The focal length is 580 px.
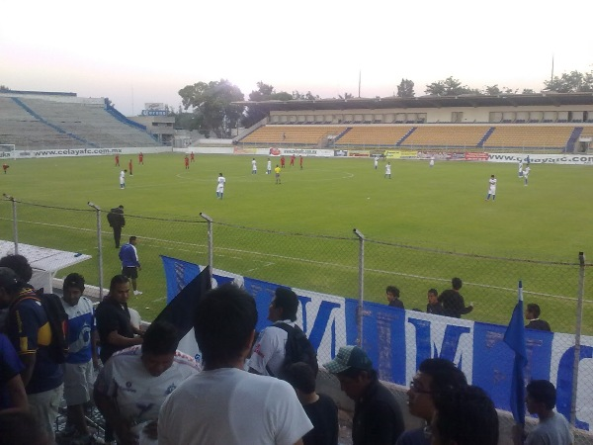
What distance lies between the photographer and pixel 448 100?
3123 inches

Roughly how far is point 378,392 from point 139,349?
185cm

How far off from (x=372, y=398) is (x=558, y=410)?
140 inches

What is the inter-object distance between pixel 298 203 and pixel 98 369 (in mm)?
20692

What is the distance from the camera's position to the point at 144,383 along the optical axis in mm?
4285

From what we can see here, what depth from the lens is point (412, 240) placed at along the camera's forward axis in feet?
60.8

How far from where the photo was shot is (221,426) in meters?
2.56

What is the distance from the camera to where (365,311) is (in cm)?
736

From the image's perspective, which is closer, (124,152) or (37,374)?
(37,374)

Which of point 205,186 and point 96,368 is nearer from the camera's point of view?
point 96,368

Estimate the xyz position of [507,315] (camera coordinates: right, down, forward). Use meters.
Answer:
(4.05, 1.79, 11.17)

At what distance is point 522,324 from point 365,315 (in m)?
2.25

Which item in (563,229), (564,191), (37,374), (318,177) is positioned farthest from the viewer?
(318,177)

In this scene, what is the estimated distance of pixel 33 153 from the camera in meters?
64.4

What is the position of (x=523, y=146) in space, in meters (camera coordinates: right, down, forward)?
(25.47, -8.49, 65.38)

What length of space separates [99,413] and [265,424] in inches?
196

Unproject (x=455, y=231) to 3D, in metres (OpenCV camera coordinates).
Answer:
(5.54, 0.33, 20.33)

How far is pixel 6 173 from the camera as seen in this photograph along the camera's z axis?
144 feet

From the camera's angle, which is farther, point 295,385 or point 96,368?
point 96,368

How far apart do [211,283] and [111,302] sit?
235 centimetres

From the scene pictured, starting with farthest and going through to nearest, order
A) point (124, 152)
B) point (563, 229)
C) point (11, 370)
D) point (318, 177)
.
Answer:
point (124, 152)
point (318, 177)
point (563, 229)
point (11, 370)

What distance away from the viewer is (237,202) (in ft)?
92.3

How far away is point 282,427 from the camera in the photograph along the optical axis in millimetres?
2561
